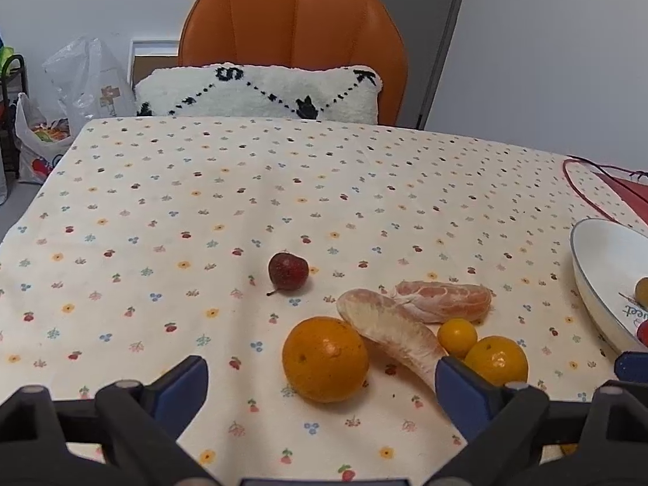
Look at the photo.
Q1. Were the yellow fruit @ (324, 355) and the small orange fruit @ (457, 334) swapped, would the camera then see the yellow fruit @ (324, 355) to the left or right of the small orange fruit @ (457, 334)?
A) right B) left
A1. A

Q2. A hand reaching in from which edge of the photo is more likely to knock the white plate @ (613, 255), left or right?
A) right B) left
A2. A

Q3. If the small orange fruit @ (457, 334) got shoved away from the yellow fruit @ (324, 355), would it move to the right from the camera's view?
A) no B) yes
A3. B

